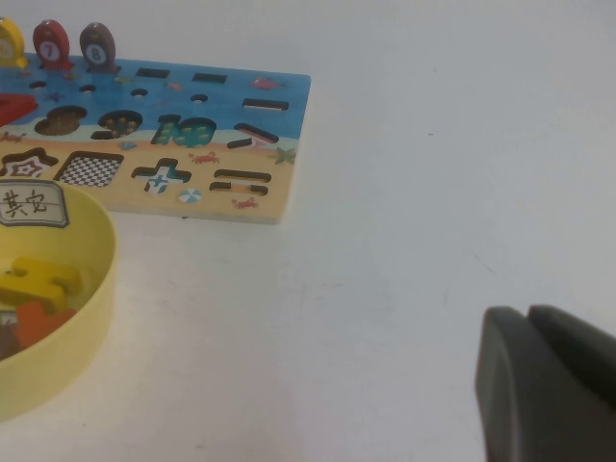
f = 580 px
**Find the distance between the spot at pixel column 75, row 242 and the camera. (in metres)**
0.301 metres

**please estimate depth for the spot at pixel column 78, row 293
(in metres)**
0.294 metres

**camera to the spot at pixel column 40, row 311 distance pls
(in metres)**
0.272 metres

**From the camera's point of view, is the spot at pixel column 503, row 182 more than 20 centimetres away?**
Yes

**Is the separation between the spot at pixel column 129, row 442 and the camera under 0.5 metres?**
Yes

